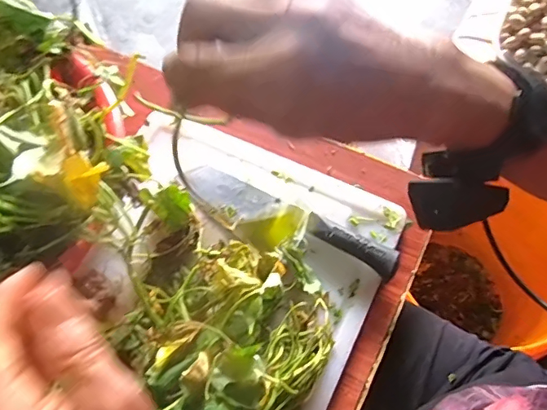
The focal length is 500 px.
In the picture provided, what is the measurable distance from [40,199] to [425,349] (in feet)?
1.426

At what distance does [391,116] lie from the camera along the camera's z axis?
0.234 meters

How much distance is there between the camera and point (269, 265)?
51.8 cm

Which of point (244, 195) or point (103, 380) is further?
point (244, 195)

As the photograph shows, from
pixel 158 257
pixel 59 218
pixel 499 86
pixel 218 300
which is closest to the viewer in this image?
pixel 499 86

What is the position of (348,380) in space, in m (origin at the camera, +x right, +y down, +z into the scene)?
(0.078, 0.182, 0.506)

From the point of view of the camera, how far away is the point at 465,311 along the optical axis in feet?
3.276

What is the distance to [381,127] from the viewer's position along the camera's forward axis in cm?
23.9

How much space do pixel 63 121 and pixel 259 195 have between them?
233 mm

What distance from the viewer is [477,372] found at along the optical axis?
524 mm

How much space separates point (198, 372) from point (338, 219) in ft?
0.798

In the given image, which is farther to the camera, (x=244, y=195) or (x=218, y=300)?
(x=244, y=195)

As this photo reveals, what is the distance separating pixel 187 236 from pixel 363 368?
0.237m

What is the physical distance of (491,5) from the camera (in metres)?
0.935

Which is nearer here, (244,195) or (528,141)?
(528,141)

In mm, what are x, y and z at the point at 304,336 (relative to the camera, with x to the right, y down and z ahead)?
(31, 131, 487)

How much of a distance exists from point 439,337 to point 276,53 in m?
0.472

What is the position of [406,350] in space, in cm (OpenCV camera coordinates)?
(15.8, 17.3, 57.5)

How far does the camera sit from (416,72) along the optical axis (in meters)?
0.223

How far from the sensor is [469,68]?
24.5 cm

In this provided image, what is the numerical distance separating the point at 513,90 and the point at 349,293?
0.320 m

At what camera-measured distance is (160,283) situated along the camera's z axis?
0.530 m

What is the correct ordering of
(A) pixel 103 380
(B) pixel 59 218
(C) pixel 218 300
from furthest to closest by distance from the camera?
(C) pixel 218 300 → (B) pixel 59 218 → (A) pixel 103 380
